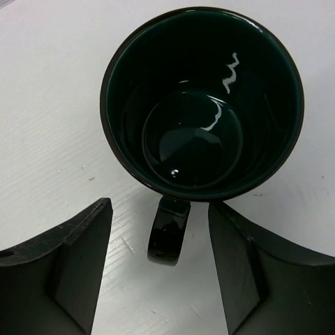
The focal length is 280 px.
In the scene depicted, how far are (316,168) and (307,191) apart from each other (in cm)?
1.9

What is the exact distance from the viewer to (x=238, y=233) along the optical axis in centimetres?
9.4

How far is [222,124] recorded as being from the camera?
0.170 metres

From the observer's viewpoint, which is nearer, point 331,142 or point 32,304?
point 32,304

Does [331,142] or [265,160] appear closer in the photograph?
[265,160]

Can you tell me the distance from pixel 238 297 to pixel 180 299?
0.110 m

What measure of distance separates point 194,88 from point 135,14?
0.103 m

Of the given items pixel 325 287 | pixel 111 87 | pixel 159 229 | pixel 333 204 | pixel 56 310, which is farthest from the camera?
pixel 333 204

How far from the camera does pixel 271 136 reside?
0.458 ft

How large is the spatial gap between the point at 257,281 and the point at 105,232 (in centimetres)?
8.2

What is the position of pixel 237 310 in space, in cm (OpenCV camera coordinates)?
(2.4, 4.9, 9.5)

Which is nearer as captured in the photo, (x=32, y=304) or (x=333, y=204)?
(x=32, y=304)

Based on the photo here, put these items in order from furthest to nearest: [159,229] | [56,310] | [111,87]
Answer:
[159,229]
[111,87]
[56,310]

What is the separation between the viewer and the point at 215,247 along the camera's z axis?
0.131 m

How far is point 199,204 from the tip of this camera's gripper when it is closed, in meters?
0.056

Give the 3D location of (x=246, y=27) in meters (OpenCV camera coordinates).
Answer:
(0.036, -0.063, 0.123)

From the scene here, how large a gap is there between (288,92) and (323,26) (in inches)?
5.40

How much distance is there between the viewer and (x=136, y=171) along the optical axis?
0.375 feet

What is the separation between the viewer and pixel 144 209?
0.198 metres

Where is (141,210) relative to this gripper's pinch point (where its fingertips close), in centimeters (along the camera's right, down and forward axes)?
(-1.4, 1.1, 4.9)

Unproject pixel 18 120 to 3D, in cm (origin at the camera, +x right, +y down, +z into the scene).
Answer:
(-11.7, -3.7, 21.1)

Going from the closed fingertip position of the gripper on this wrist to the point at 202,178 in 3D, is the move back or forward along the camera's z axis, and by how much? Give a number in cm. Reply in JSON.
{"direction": "forward", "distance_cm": 2.2}

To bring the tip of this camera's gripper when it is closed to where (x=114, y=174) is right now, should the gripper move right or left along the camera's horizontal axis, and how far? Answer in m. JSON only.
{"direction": "left", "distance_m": 0.034}

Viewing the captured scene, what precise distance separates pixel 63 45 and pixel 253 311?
22.7cm

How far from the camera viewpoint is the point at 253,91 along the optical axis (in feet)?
0.480

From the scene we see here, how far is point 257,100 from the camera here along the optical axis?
0.146m

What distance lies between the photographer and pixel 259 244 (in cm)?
8.5
